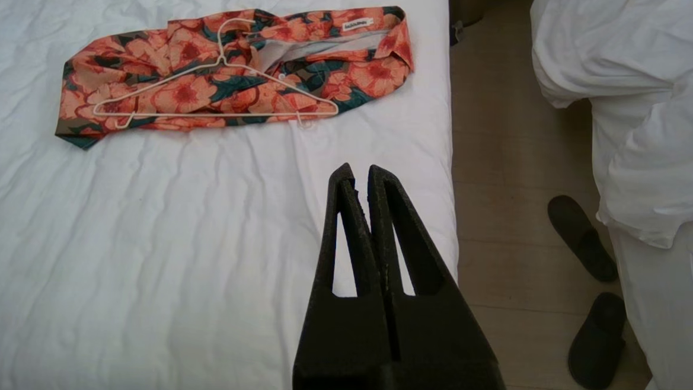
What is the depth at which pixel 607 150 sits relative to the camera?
0.886 m

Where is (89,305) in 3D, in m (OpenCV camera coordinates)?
(-0.338, 0.146, 0.492)

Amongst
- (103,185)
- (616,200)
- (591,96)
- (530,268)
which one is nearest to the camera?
(103,185)

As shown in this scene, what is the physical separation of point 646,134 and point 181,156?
2.579ft

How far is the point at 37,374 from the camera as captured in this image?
1.509ft

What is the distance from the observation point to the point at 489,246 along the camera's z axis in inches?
43.59

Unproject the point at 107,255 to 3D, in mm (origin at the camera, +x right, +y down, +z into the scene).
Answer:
(-332, 84, 520)

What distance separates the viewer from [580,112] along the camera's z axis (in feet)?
4.340

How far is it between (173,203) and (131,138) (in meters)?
0.149

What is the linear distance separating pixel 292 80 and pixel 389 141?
0.192 m

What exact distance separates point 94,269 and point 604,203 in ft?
2.992

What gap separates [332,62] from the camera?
25.61 inches

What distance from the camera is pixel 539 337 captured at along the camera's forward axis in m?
1.012

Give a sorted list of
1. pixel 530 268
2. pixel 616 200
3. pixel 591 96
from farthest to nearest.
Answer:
1. pixel 530 268
2. pixel 591 96
3. pixel 616 200

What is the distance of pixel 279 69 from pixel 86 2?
1.657 feet

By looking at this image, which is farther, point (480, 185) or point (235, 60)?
point (480, 185)

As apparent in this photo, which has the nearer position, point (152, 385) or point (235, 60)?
point (152, 385)

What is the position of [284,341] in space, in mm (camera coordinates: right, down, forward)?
(-79, 185, 481)

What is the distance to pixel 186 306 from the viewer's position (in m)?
0.495

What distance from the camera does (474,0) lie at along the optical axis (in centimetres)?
139.1

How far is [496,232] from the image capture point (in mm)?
1126

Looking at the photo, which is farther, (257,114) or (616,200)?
(616,200)

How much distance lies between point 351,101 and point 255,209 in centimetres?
23.8
